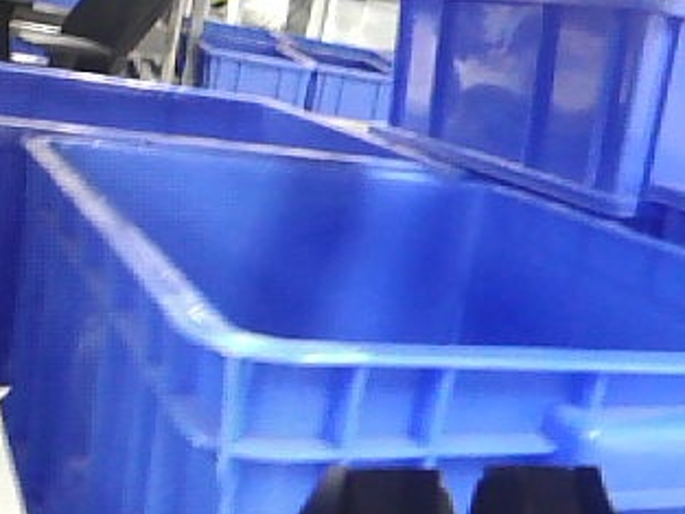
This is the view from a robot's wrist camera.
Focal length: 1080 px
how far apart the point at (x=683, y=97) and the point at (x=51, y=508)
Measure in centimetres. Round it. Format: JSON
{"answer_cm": 56}
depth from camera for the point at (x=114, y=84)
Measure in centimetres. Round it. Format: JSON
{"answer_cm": 106}
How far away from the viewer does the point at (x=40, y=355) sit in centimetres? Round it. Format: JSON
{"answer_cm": 54}
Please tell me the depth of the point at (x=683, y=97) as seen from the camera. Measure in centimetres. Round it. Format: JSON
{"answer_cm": 81}
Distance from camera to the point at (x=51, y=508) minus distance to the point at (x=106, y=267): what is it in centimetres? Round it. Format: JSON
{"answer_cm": 10}
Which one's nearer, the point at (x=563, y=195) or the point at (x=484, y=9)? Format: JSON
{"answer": "point at (x=563, y=195)"}
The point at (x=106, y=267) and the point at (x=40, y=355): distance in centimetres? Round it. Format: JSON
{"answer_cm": 16}
